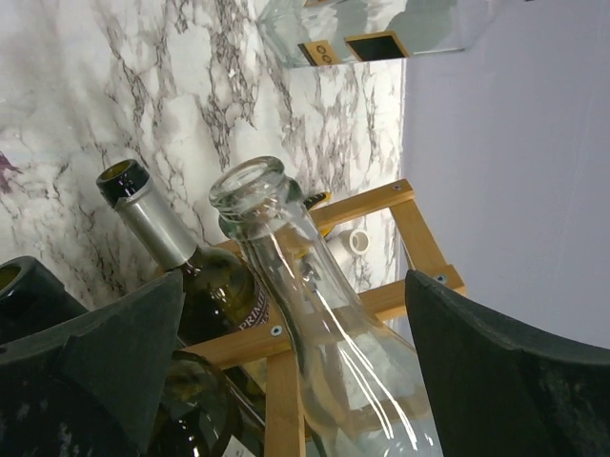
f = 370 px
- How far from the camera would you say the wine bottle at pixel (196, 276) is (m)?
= 0.250
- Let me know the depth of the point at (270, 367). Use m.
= 0.223
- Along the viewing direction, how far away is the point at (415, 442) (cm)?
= 18.8
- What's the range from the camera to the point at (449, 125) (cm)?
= 55.1
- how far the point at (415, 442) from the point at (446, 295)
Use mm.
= 119
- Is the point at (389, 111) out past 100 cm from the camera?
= no
